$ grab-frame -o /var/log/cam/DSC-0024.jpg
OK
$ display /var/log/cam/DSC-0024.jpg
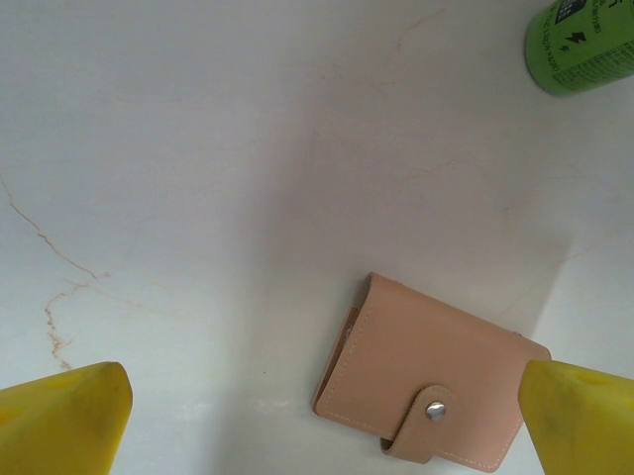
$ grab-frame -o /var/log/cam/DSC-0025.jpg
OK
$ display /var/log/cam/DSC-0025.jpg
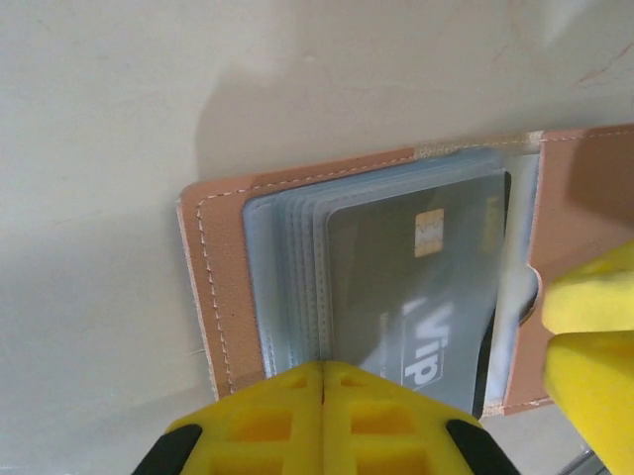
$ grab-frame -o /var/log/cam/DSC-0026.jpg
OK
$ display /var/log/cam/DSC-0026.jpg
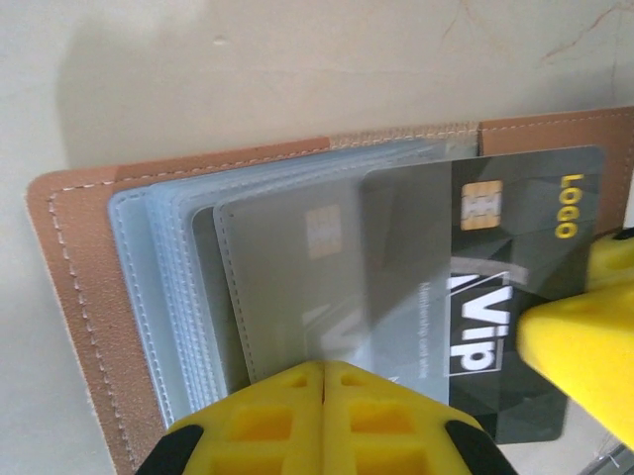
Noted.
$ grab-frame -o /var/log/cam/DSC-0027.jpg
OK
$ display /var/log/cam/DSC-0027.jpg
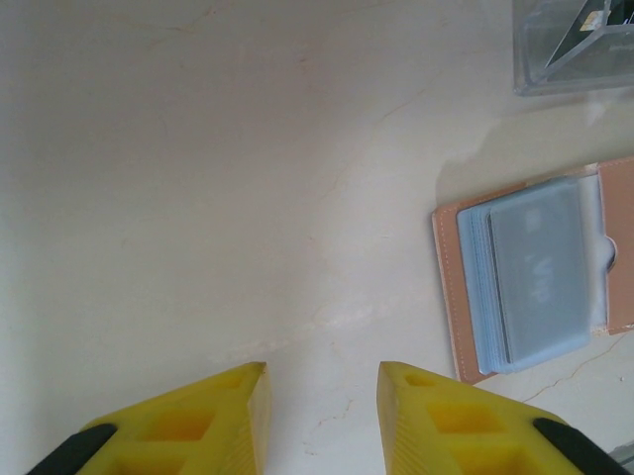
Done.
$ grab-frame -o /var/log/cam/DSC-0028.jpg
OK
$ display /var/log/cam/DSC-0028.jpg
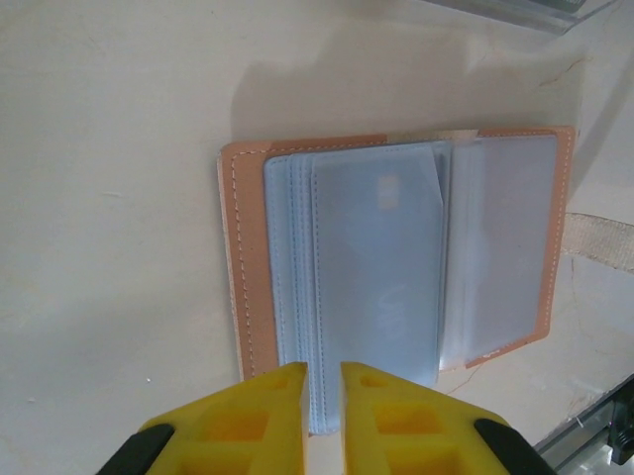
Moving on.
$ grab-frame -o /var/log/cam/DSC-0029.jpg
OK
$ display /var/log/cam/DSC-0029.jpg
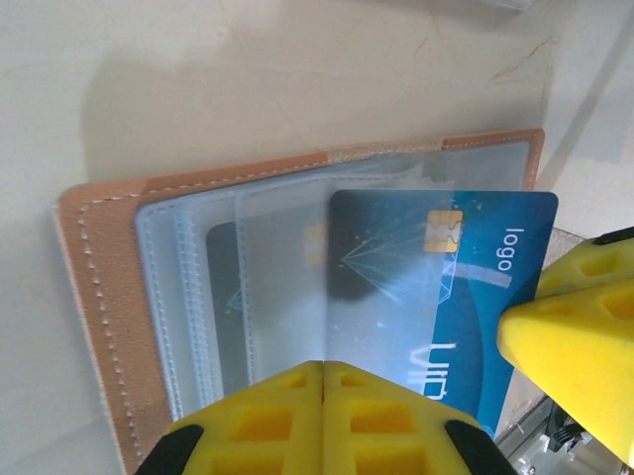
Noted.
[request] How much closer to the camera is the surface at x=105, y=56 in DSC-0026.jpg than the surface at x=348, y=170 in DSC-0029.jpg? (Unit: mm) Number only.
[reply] 38
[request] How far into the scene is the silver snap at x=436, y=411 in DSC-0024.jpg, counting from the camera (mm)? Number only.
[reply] 183
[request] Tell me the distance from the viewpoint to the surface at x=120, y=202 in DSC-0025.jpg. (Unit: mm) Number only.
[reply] 73
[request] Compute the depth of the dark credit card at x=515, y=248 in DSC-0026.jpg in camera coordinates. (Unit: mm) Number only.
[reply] 90
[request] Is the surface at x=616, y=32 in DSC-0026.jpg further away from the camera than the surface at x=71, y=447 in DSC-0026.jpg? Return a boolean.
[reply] true
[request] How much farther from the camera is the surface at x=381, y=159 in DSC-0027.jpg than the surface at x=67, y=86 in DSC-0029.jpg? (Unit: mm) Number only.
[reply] 121
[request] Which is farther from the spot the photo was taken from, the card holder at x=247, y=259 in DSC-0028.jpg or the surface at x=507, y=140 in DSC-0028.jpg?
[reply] surface at x=507, y=140 in DSC-0028.jpg
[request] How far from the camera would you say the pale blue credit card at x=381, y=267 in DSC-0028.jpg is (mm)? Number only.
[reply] 128
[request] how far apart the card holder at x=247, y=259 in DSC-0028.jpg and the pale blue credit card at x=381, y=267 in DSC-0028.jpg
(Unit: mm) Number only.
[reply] 44
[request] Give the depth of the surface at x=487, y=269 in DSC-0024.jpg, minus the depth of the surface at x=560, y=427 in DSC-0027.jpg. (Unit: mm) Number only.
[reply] 149
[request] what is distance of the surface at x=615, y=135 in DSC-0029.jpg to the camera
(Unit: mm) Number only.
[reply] 213
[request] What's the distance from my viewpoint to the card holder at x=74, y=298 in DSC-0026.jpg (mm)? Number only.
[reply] 75
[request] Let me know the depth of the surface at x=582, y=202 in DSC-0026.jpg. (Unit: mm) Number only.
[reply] 88
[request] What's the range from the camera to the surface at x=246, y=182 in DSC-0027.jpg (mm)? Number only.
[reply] 171
